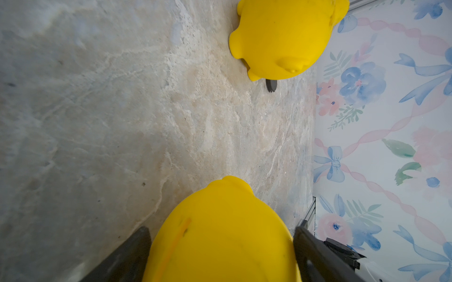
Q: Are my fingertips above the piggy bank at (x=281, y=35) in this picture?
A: no
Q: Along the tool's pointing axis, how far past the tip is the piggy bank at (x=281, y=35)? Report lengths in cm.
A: 11.6 cm
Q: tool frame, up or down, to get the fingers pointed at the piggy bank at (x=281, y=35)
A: up
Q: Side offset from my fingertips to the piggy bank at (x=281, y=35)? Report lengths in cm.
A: 5.7 cm to the right
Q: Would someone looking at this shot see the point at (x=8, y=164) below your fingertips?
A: no
